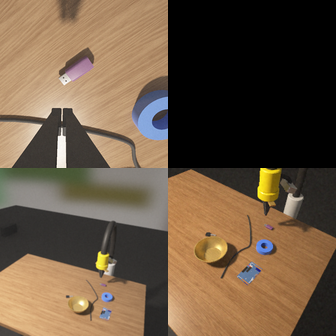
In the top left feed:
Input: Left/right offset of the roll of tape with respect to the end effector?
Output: Right by 11.1 cm.
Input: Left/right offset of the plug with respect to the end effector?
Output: Right by 1.7 cm.
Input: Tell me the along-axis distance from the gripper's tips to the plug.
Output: 5.9 cm.
